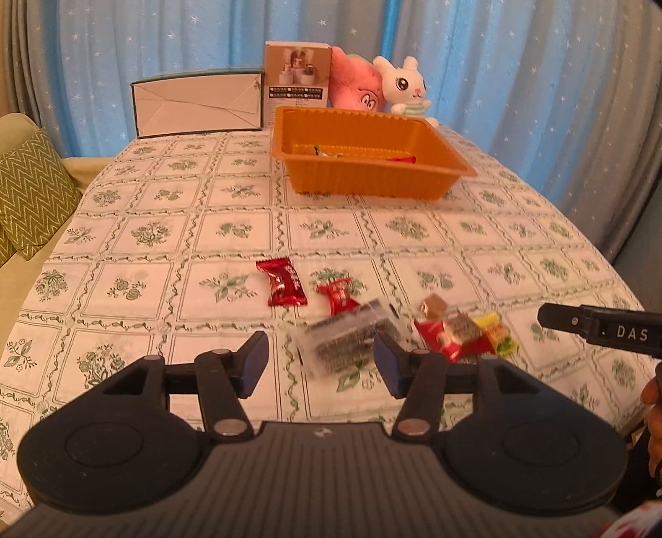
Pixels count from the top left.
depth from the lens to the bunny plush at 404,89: 570 millimetres
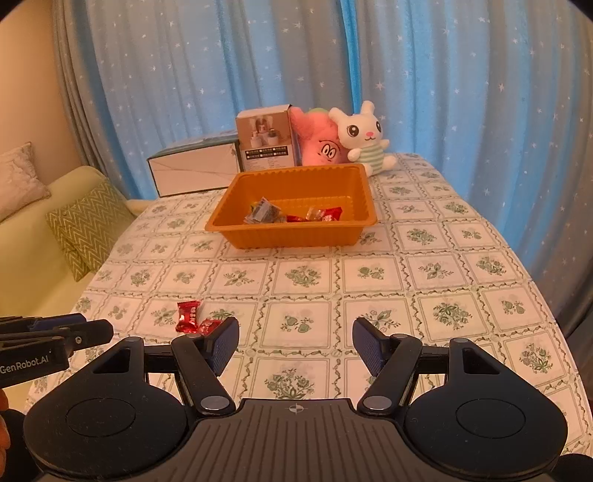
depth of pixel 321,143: 652 millimetres
